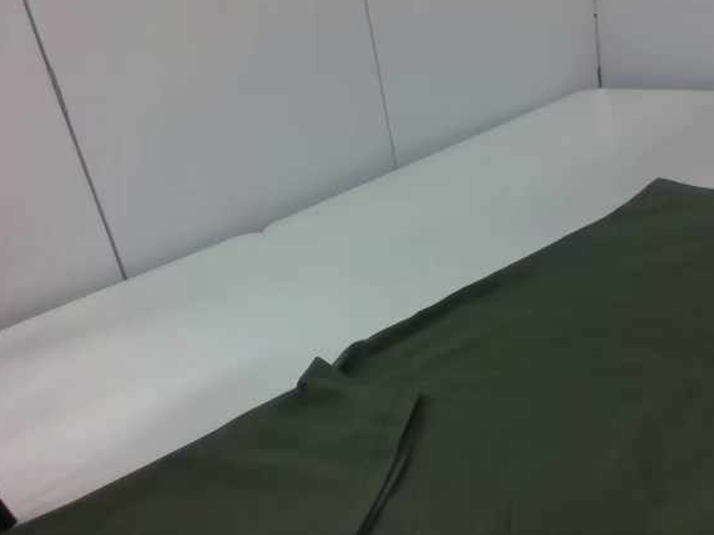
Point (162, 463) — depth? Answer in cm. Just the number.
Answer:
47.7
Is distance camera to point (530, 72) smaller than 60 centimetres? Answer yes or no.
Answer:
no
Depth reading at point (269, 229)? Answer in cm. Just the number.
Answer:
89.2
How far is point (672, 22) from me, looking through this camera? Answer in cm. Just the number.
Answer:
103.9
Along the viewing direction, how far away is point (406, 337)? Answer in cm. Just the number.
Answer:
57.2
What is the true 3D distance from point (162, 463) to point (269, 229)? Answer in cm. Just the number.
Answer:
44.8
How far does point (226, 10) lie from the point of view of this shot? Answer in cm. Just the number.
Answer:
83.8
